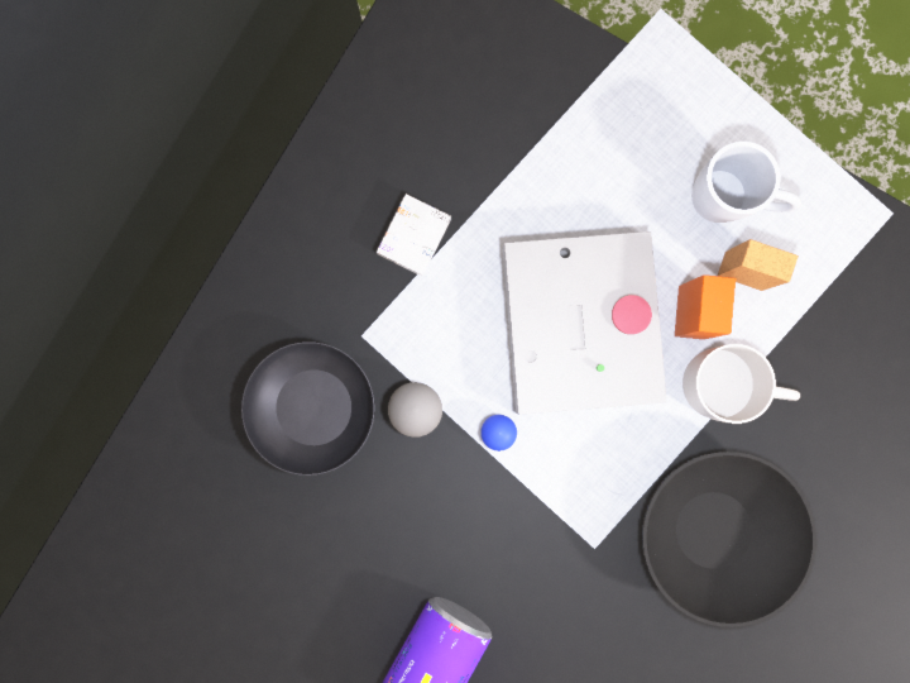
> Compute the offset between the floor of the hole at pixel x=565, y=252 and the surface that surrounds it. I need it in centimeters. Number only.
2.1
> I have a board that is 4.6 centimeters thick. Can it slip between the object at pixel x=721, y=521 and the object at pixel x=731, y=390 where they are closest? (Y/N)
N
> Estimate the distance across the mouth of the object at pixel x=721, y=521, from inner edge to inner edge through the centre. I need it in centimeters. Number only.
16.5
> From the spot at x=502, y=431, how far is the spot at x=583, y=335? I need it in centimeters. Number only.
12.9
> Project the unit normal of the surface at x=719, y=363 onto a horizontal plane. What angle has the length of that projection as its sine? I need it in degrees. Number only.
0
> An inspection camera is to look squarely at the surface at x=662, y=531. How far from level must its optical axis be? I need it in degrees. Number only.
51
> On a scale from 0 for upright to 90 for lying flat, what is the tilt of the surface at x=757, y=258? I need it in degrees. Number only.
90
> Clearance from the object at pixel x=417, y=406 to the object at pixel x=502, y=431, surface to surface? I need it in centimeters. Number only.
4.3
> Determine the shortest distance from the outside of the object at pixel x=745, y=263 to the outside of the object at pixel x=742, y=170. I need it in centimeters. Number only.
2.5
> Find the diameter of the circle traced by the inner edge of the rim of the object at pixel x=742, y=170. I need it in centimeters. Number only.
6.4
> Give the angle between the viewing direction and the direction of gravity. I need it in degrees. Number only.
3
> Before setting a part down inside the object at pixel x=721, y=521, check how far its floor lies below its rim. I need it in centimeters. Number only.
5.5
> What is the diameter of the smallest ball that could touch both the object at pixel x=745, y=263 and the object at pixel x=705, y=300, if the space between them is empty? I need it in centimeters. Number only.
1.7
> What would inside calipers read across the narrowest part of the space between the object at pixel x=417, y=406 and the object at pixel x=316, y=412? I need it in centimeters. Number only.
1.4
